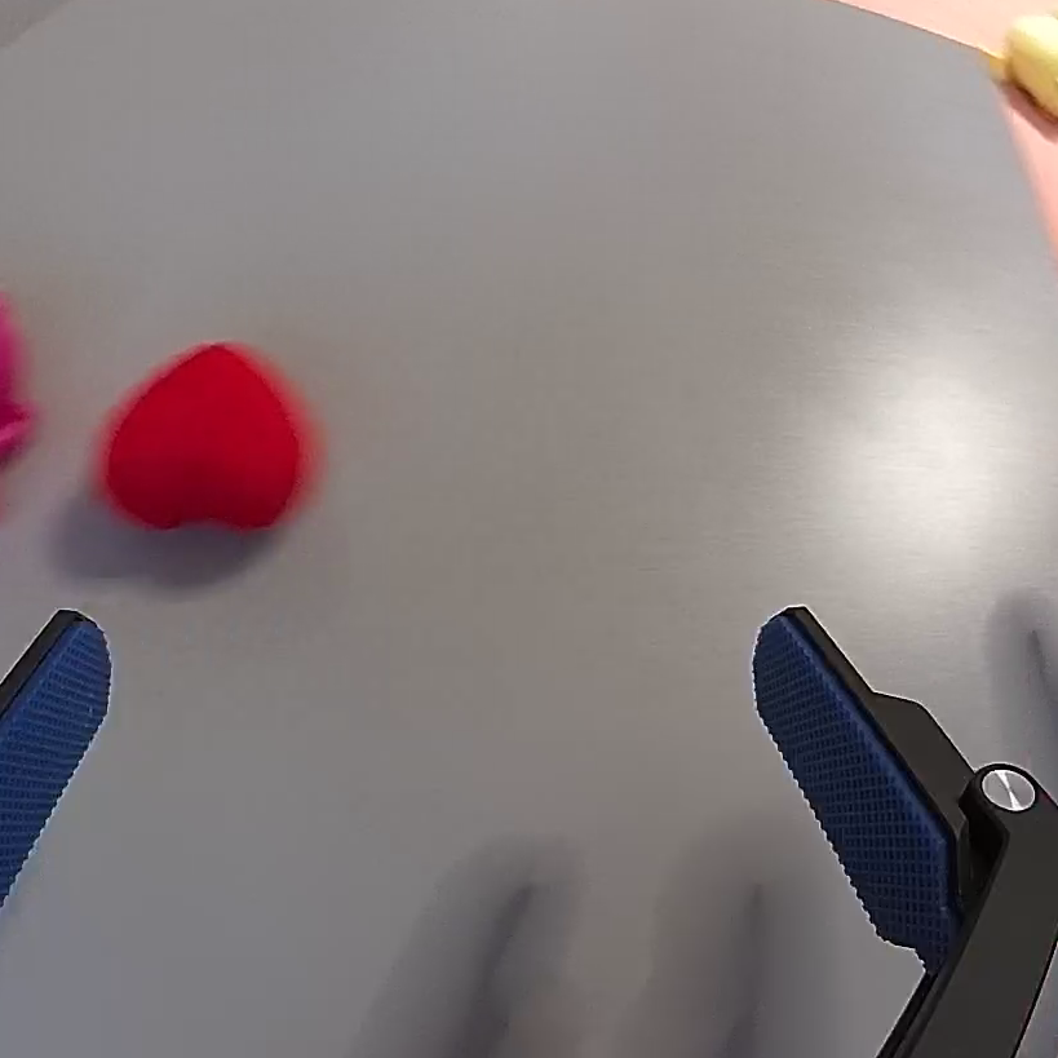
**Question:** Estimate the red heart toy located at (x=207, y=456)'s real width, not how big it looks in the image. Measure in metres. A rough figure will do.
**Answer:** 0.05 m

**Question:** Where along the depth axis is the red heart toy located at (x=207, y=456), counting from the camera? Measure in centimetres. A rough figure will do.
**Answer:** 16 cm

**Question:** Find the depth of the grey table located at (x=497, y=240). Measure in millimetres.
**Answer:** 228 mm

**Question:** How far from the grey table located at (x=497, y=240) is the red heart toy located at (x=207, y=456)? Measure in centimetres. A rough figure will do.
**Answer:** 11 cm

